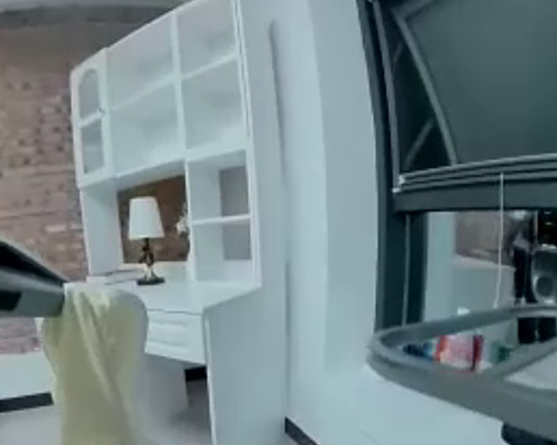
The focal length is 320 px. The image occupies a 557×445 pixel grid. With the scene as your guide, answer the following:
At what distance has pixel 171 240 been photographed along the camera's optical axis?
5.367 feet

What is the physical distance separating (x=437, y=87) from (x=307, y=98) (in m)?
0.54

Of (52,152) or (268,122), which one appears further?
(52,152)

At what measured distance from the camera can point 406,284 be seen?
1.29m

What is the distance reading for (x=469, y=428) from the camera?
2.617 feet

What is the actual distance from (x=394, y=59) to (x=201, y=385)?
1.94 meters

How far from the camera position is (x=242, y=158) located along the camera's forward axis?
1.30 meters

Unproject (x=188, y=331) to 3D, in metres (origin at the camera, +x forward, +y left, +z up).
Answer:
(0.830, 0.241, -0.290)

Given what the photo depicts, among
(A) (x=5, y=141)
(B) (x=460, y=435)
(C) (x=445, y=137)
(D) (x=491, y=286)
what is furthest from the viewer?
(A) (x=5, y=141)

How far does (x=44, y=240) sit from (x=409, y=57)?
198.1 cm

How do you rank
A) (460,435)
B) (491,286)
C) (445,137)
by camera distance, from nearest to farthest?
1. (460,435)
2. (491,286)
3. (445,137)

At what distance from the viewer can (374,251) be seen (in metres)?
1.26

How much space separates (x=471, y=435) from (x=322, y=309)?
62.9cm

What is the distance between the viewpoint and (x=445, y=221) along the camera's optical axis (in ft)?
4.27

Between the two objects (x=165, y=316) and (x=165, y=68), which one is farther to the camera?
(x=165, y=68)

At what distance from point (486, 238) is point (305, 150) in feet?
2.36

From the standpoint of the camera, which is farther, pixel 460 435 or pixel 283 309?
pixel 283 309

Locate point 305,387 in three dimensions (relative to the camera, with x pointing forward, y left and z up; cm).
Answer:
(122.1, -13.0, -65.5)

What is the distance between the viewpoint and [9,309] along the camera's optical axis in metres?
0.18

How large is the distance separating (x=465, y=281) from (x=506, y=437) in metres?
0.60

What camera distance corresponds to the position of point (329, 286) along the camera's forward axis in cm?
115.2

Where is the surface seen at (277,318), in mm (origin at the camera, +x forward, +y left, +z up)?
(1260, -3, -372)

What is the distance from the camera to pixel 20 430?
3.699 ft
